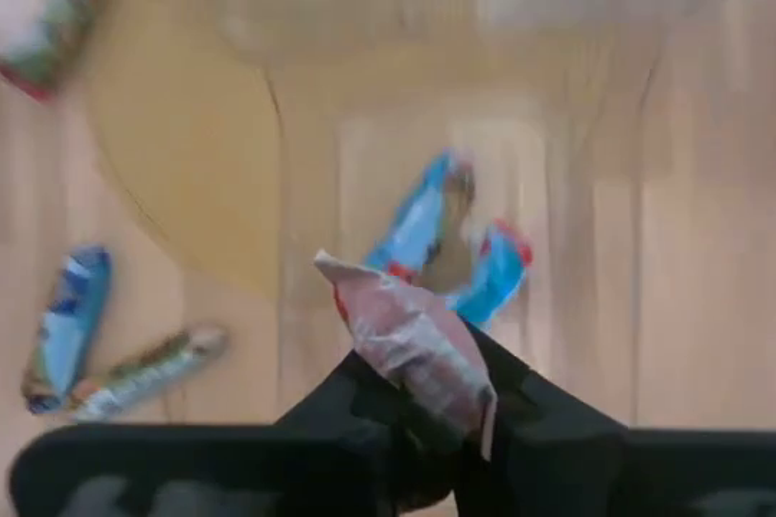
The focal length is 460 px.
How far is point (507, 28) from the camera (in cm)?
29.3
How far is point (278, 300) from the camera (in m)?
0.319
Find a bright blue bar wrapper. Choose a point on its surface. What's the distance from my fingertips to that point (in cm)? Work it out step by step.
Where the fingertips would meet: at (421, 335), depth ≈ 10.9 cm
Bright blue bar wrapper: at (71, 316), depth ≈ 31.7 cm
Forward = object depth - fingertip depth = 31.7 - 10.9 = 20.8 cm
Right of the fingertips ≈ -22.2 cm
Down from the fingertips ≈ 2.3 cm
Straight-line distance = sqrt(forward^2 + right^2 + down^2) = sqrt(20.8^2 + (-22.2)^2 + 2.3^2) = 30.5 cm
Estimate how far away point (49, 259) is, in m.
0.353
